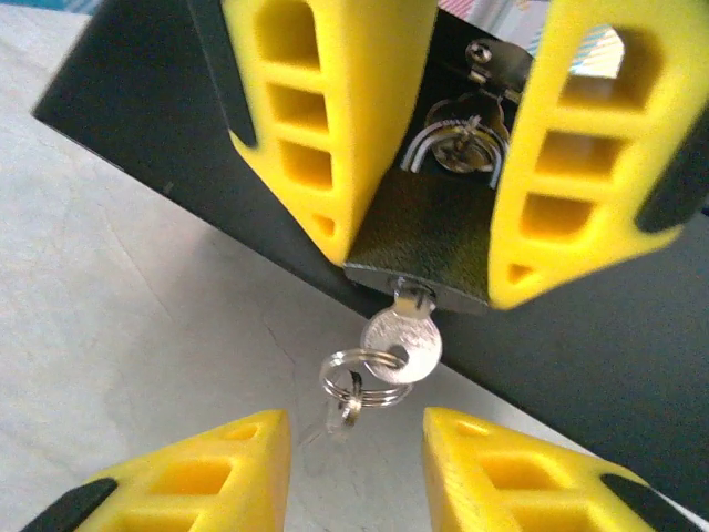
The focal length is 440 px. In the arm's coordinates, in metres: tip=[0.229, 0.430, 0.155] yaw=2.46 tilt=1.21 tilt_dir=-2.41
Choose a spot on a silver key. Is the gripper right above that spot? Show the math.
Silver key: pixel (406, 341)
Going straight down, the gripper lands: below the picture
Offset right in the picture ≈ 0.004 m
Offset up in the picture ≈ 0.014 m
Picture right, in the arm's axes = (cos(yaw), sin(yaw)) = (cos(2.46), sin(2.46)) = (-0.777, 0.630)
Picture up, in the arm's axes = (-sin(yaw), cos(yaw)) = (-0.630, -0.777)
Move = offset right * picture right + offset up * picture up = 0.004 * (-0.777, 0.630) + 0.014 * (-0.630, -0.777) = (-0.012, -0.008) m
New position = tip + move = (0.229, 0.430) + (-0.012, -0.008) = (0.217, 0.422) m
Length of the move = sqrt((-0.012)^2 + (-0.008)^2) = 0.014 m
Lined up (within 0.02 m)? 0.014 < 0.02, so yes
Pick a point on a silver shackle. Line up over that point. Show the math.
Silver shackle: pixel (456, 150)
Going straight down, the gripper lands: below the picture
Offset right in the picture ≈ 0.016 m
Offset up in the picture ≈ 0.064 m
Picture right, in the arm's axes = (cos(yaw), sin(yaw)) = (cos(2.46), sin(2.46)) = (-0.777, 0.630)
Picture up, in the arm's axes = (-sin(yaw), cos(yaw)) = (-0.630, -0.777)
Move = offset right * picture right + offset up * picture up = 0.016 * (-0.777, 0.630) + 0.064 * (-0.630, -0.777) = (-0.053, -0.040) m
New position = tip + move = (0.229, 0.430) + (-0.053, -0.040) = (0.176, 0.390) m
Length of the move = sqrt((-0.053)^2 + (-0.040)^2) = 0.066 m
Lined up before moving (within 0.02 m)? 0.066 >= 0.02, so no
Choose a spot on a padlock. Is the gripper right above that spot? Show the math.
Padlock: pixel (432, 238)
Going straight down, the gripper lands: below the picture
Offset right in the picture ≈ 0.005 m
Offset up in the picture ≈ 0.030 m
Picture right, in the arm's axes = (cos(yaw), sin(yaw)) = (cos(2.46), sin(2.46)) = (-0.777, 0.630)
Picture up, in the arm's axes = (-sin(yaw), cos(yaw)) = (-0.630, -0.777)
Move = offset right * picture right + offset up * picture up = 0.005 * (-0.777, 0.630) + 0.030 * (-0.630, -0.777) = (-0.023, -0.020) m
New position = tip + move = (0.229, 0.430) + (-0.023, -0.020) = (0.206, 0.410) m
Length of the move = sqrt((-0.023)^2 + (-0.020)^2) = 0.030 m
Lined up (within 0.02 m)? 0.030 >= 0.02, so no
